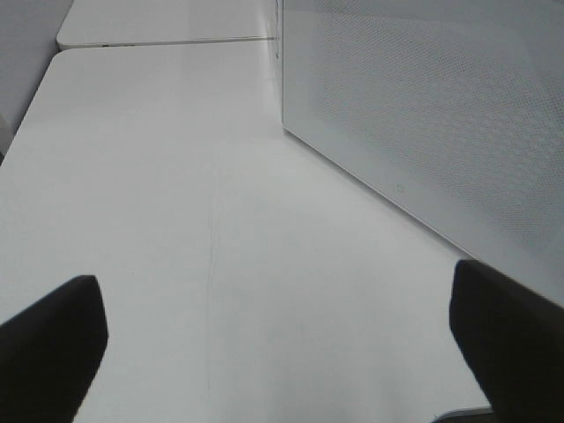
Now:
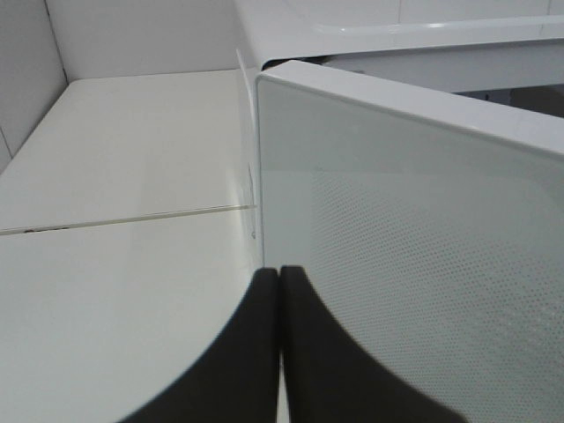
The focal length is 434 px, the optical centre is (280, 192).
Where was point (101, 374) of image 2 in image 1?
[172, 134]
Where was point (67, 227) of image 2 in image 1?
[133, 45]
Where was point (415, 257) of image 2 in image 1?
[369, 35]
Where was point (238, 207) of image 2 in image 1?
[265, 38]
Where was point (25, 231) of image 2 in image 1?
[102, 45]
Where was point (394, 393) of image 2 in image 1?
on the gripper
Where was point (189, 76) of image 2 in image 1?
out of view
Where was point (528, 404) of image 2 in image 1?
[419, 120]
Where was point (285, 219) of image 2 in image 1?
[296, 19]
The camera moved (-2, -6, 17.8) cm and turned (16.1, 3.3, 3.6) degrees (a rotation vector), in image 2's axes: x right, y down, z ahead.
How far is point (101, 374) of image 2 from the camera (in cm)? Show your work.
Match in image 1: (172, 134)
Lens distortion: small
Without the rotation = (172, 134) rotated by (-16.1, -3.3, -3.6) degrees = (145, 265)
Disparity in y = 265 - 374 = -109 px
Pixels from centre = 265 - 192 = 73 px
Depth = (focal length × move down - pixels from centre × move ahead) / disparity = (434 × (-6) - 73 × 17.8) / (-109) = (-2604 - 1299.4) / (-109) = -3903.4 / (-109) = 35.8 cm
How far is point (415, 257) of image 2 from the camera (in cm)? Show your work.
Match in image 1: (369, 35)
Lens distortion: small
Without the rotation = (369, 35) rotated by (-16.1, -3.3, -3.6) degrees = (333, 160)
Disparity in y = 160 - 257 = -97 px
Pixels from centre = 160 - 192 = -32 px
Depth = (focal length × move down - pixels from centre × move ahead) / disparity = (434 × (-6) - (-32) × 17.8) / (-97) = (-2604 - (-569.6)) / (-97) = -2034.4 / (-97) = 21.0 cm
